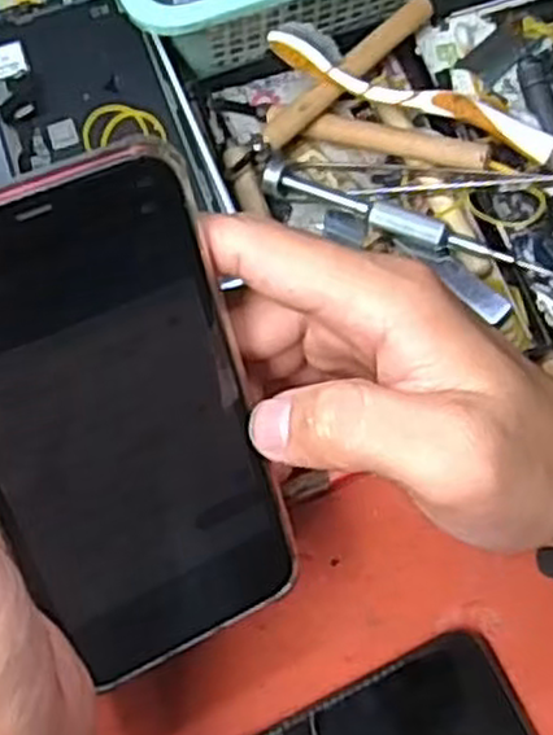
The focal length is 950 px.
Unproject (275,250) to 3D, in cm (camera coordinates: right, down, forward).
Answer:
(0.0, -3.1, 25.0)

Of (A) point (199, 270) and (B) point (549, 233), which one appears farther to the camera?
(B) point (549, 233)

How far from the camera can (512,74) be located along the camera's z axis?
1.369 ft

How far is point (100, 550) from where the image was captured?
0.893 ft

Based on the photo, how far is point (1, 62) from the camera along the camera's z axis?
399mm

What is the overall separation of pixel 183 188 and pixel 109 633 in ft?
0.43

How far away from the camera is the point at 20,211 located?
223mm

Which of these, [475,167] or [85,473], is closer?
[85,473]

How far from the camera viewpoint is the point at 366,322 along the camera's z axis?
25.1 cm

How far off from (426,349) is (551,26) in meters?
0.25

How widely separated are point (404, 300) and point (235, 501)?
0.261 feet

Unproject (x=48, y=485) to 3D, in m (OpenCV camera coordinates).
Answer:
(-0.060, 0.031, 0.257)

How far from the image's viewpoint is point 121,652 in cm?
28.7

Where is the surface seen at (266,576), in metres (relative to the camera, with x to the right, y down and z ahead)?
(-0.003, 0.063, 0.297)

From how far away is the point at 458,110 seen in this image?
387mm

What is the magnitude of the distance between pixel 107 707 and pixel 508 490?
0.18 meters

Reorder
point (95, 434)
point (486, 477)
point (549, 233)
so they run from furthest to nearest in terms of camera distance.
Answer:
point (549, 233) > point (95, 434) > point (486, 477)

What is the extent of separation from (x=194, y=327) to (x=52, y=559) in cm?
7.5

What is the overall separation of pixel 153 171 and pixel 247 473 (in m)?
0.10

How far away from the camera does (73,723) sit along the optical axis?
0.24 m

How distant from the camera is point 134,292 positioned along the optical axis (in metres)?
0.24

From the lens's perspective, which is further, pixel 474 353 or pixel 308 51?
pixel 308 51

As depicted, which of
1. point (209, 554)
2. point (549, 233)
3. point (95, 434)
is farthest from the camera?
point (549, 233)
